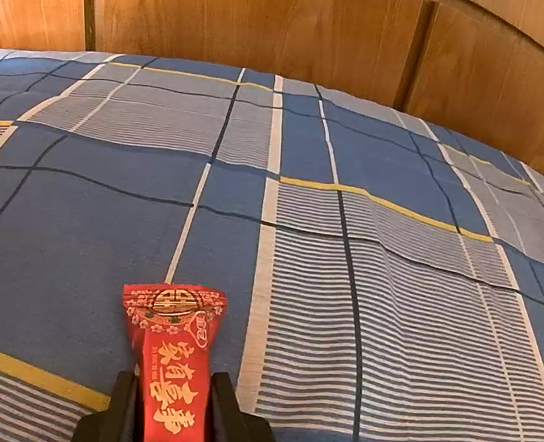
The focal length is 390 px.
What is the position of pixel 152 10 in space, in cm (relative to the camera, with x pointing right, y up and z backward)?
(-12.2, 25.6, -39.3)

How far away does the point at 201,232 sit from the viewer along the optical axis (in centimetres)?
17.9

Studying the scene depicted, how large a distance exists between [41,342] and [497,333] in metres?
0.218

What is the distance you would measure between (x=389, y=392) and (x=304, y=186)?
0.132 metres

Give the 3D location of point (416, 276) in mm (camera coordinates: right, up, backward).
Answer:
(78, -26, -194)

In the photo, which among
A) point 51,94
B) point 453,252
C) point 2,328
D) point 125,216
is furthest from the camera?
point 51,94

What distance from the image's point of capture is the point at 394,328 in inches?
6.32

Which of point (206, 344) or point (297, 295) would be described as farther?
point (297, 295)

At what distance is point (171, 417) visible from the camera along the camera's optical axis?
0.300 ft

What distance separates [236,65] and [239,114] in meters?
0.175

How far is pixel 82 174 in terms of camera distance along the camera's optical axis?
19.2cm

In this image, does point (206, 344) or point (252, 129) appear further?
point (252, 129)

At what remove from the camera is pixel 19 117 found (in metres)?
0.231

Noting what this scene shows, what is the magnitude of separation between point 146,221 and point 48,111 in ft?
0.494

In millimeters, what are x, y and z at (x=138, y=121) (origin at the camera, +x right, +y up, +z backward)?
(-90, 73, -254)

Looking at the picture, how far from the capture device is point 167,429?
8.9cm

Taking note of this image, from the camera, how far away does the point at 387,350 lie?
5.89 inches

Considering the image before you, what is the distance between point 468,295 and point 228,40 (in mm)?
368

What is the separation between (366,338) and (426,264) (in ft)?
0.255

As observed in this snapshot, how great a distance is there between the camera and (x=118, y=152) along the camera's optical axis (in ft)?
0.712

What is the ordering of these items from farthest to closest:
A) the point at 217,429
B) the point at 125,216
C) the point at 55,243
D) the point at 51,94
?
the point at 51,94 > the point at 125,216 > the point at 55,243 > the point at 217,429

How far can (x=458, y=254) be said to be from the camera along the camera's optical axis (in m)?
0.225

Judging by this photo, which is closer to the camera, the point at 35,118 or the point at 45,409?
the point at 45,409
